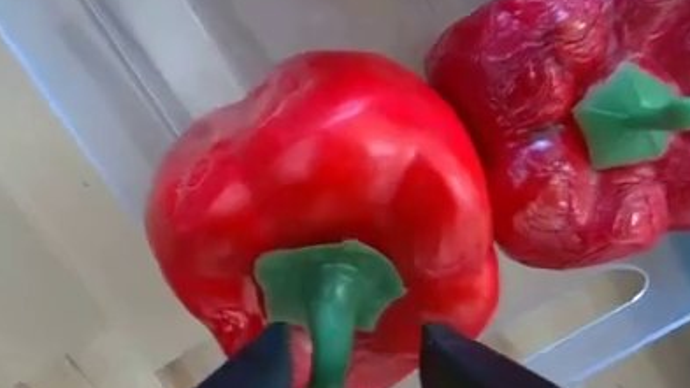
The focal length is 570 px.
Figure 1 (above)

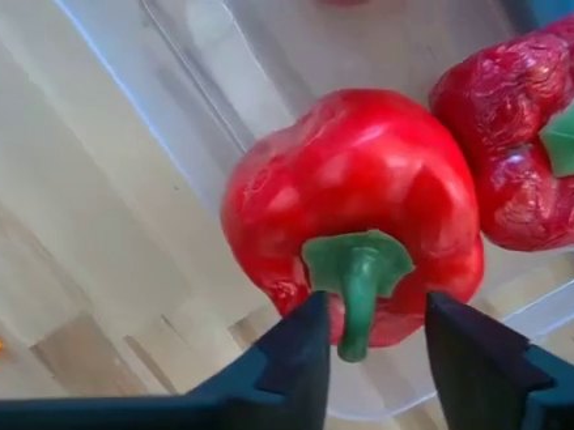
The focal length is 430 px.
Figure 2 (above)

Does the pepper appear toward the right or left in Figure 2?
right
